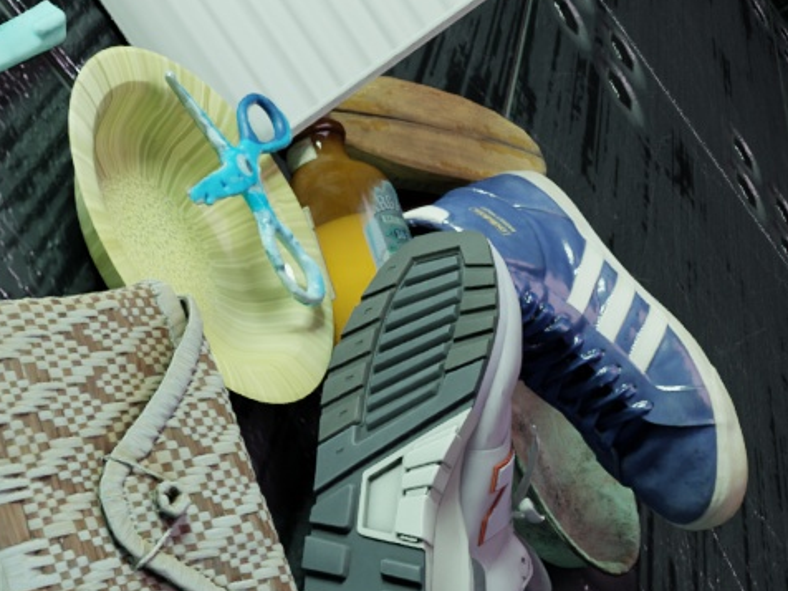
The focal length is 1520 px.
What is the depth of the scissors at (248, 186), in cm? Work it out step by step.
Opposite edges: (168, 73), (318, 306)
True size across the line of sight ~ 13.7 cm
Size in pixels = sqrt((318 - 168)**2 + (306 - 73)**2) = 277 px
Distance from the camera = focal length * true size / size in pixels = 1520 * 13.7 / 277 = 75.2 cm
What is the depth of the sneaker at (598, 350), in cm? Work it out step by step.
Opposite edges: (449, 190), (736, 513)
True size across the line of sight ~ 23.5 cm
Size in pixels = sqrt((736 - 449)**2 + (513 - 190)**2) = 432 px
Distance from the camera = focal length * true size / size in pixels = 1520 * 23.5 / 432 = 82.7 cm
